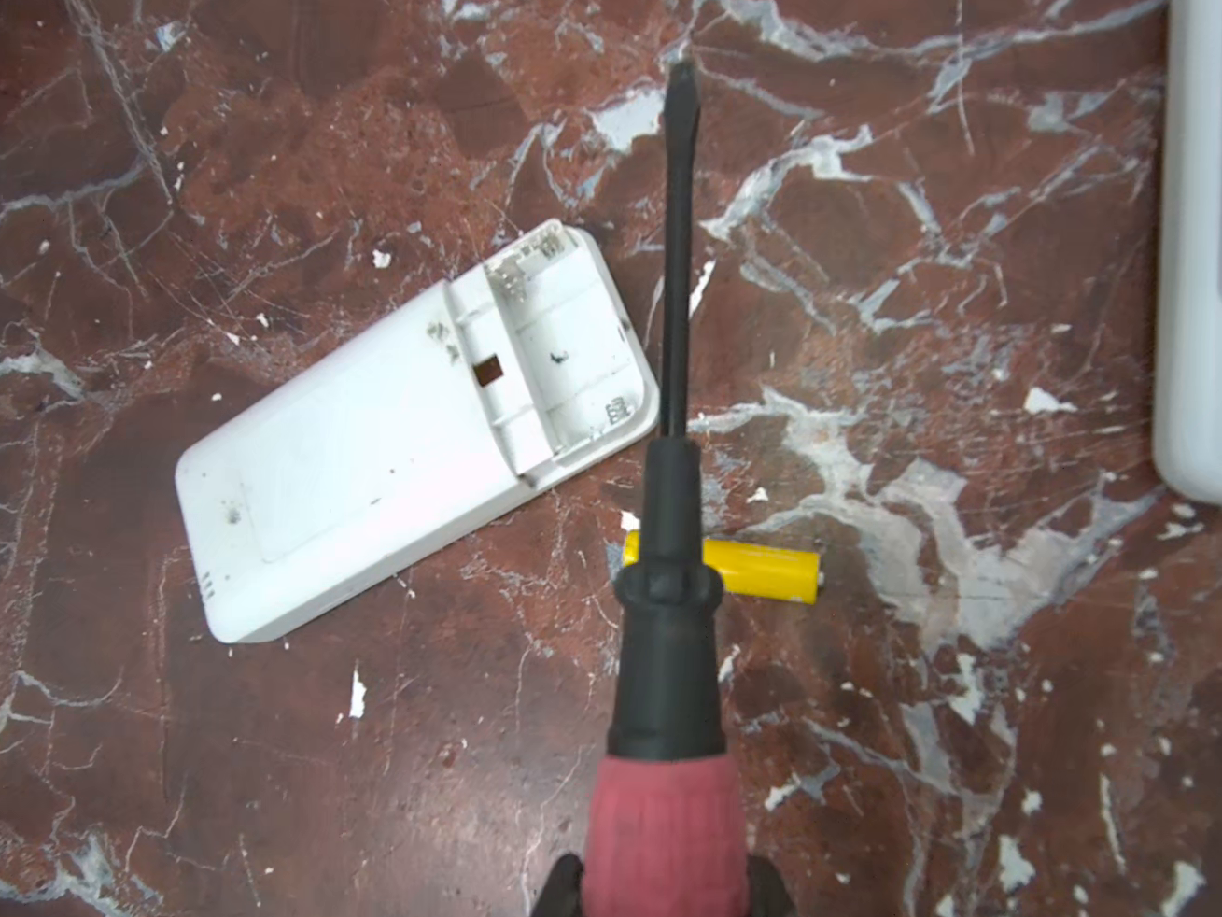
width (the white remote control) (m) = 0.054
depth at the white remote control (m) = 0.149
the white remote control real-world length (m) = 0.125
